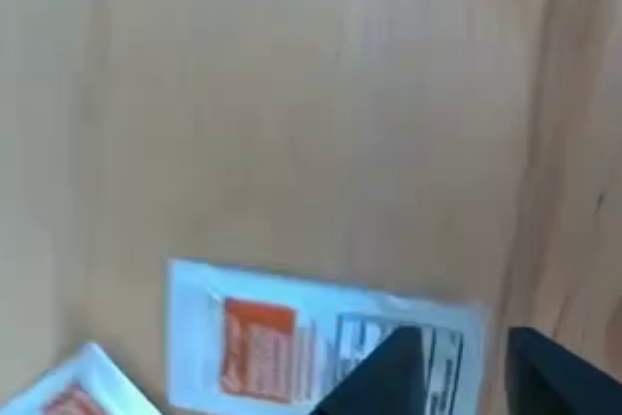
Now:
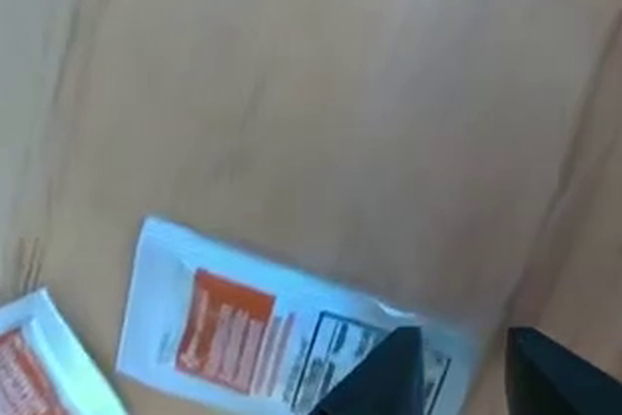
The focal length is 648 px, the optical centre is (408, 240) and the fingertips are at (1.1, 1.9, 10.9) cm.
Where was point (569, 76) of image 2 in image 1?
[514, 67]
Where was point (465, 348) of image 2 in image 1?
[475, 322]
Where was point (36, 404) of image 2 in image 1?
out of view
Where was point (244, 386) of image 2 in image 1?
[284, 395]
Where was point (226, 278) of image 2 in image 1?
[250, 301]
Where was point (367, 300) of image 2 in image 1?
[379, 296]
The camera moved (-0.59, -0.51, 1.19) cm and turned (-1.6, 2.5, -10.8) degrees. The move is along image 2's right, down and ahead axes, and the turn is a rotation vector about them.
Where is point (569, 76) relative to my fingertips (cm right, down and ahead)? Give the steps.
In image 1: (514, 67)
Lens distortion: small
With the camera's turn undone = (514, 67) rotated by (1.6, -2.5, 10.8) degrees = (518, 69)
Shift in x = 518 - 569 = -51 px
Pixels from centre = 518 - 408 = 110 px
Depth = (focal length * move right - pixels from centre * move ahead) / shift = (648 * (-0.59) - 110 * 1.19) / (-51) = (-382.32 - 130.9) / (-51) = -513.22 / (-51) = 10.1 cm
Right of the camera = (x - centre x) * depth / focal length = (569 - 408) * 10.1 / 648 = 2.5 cm
Down from the camera = (y - centre y) * depth / focal length = (76 - 240) * 10.1 / 648 = -2.6 cm
Offset = (right, down, depth) - fingertips = (2.5, -2.6, 10.1) - (1.1, 1.9, 10.9) = (1.4, -4.5, -0.8) cm
Would the fingertips close on that exact spot? no
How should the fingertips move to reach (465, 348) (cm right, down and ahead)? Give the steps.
In image 1: (475, 322)
Lens distortion: small
With the camera's turn undone = (475, 322) rotated by (1.6, -2.5, 10.8) degrees = (432, 312)
Shift in y = 312 - 348 = -36 px
Pixels from centre = 312 - 240 = 72 px
Depth = (focal length * move down - pixels from centre * move ahead) / shift = (648 * (-0.51) - 72 * 1.19) / (-36) = (-330.48 - 85.68) / (-36) = -416.16 / (-36) = 11.6 cm
Right of the camera = (x - centre x) * depth / focal length = (465 - 408) * 11.6 / 648 = 1.0 cm
Down from the camera = (y - centre y) * depth / focal length = (348 - 240) * 11.6 / 648 = 1.9 cm
Offset = (right, down, depth) - fingertips = (1.0, 1.9, 11.6) - (1.1, 1.9, 10.9) = (-0.1, 0.0, 0.7) cm
Would the fingertips close on that exact spot? maybe
